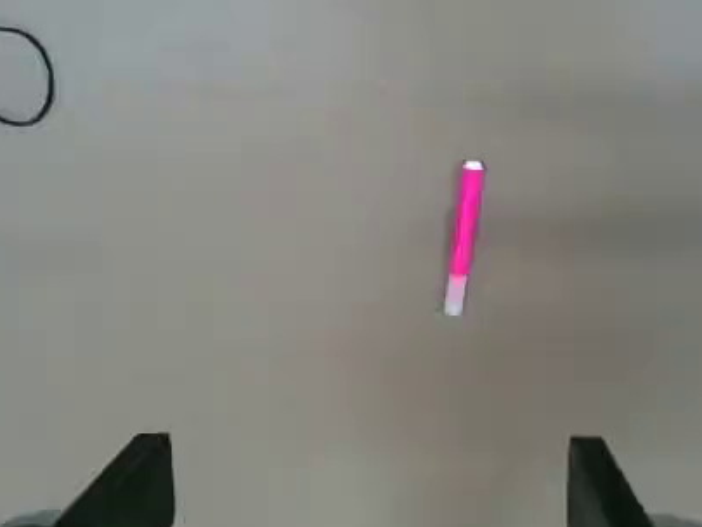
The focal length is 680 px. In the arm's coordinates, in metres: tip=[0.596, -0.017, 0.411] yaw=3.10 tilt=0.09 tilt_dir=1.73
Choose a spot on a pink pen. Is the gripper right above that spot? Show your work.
Pink pen: pixel (465, 236)
Spot straight below the gripper: (399, 180)
Gap right in the image ≈ 0.055 m
Gap up in the image ≈ -0.047 m
Image right, in the arm's axes = (cos(yaw), sin(yaw)) = (cos(3.10), sin(3.10)) = (-0.999, 0.042)
Image up, in the arm's axes = (-sin(yaw), cos(yaw)) = (-0.042, -0.999)
Move = gap right × image right + gap up × image up = 0.055 × (-0.999, 0.042) + (-0.047) × (-0.042, -0.999) = (-0.053, 0.049) m
New position = tip + move = (0.596, -0.017) + (-0.053, 0.049) = (0.543, 0.032) m
Length of the move = √((-0.053)² + 0.049²) = 0.072 m
Lined up (within 0.02 m)? 0.072 ≥ 0.02, so no
